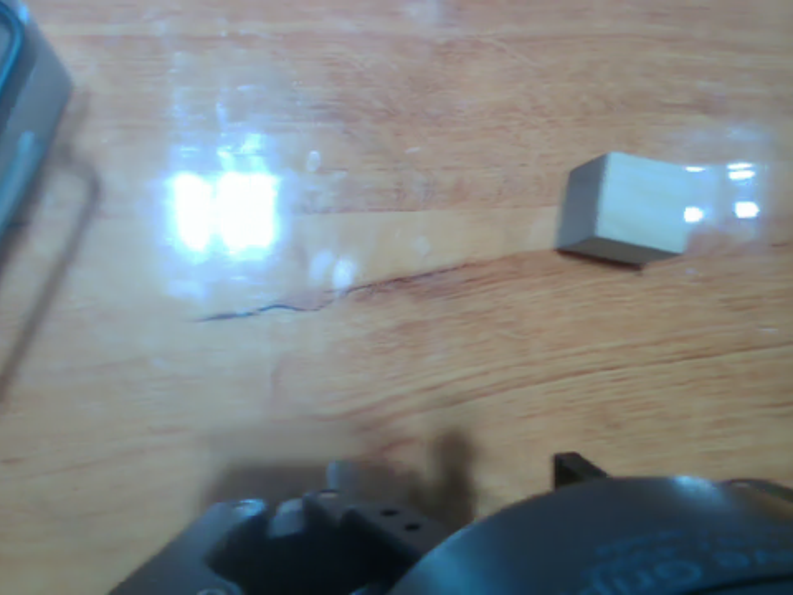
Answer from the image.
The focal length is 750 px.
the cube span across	65mm
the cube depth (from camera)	399mm
